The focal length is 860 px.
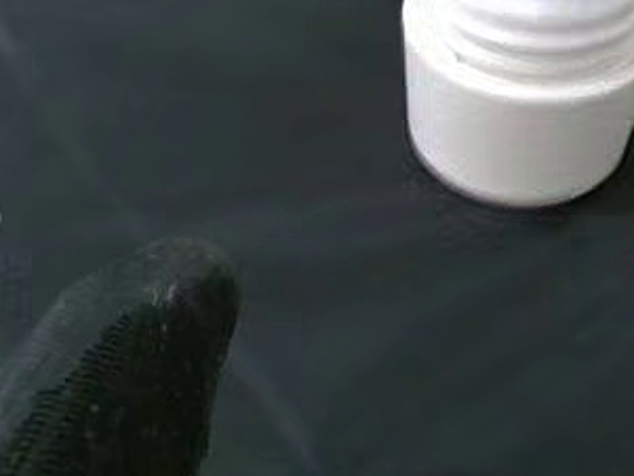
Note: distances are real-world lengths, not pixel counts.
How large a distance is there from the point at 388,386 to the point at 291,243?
0.132 feet

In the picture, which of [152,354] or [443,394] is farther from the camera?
[443,394]

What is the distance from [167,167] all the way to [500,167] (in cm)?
7.7

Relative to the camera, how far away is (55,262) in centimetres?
18.9

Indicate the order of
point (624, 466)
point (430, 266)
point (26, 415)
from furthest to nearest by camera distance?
1. point (430, 266)
2. point (624, 466)
3. point (26, 415)

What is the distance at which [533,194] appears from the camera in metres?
0.182

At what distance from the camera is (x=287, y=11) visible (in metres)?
0.240

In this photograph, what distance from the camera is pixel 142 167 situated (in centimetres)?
20.5

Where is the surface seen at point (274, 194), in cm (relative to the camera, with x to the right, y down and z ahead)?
(-0.9, -1.0, 19.6)

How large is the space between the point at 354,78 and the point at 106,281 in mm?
142

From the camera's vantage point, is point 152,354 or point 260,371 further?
point 260,371

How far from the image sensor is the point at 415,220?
188 mm

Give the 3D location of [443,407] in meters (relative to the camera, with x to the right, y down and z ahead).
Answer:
(0.024, 0.031, 0.159)

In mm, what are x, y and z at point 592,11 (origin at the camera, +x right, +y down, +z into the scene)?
(51, -42, 152)

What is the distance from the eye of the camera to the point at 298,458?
15.6 centimetres

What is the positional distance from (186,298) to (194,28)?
162mm

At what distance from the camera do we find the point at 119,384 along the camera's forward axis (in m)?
0.079

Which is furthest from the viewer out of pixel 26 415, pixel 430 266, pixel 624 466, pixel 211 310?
pixel 430 266

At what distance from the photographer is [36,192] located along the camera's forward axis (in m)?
0.202

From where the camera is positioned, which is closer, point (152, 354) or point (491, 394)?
point (152, 354)

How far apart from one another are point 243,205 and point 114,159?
0.035 m

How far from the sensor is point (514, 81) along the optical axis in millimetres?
164

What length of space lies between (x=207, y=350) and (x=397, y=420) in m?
0.073
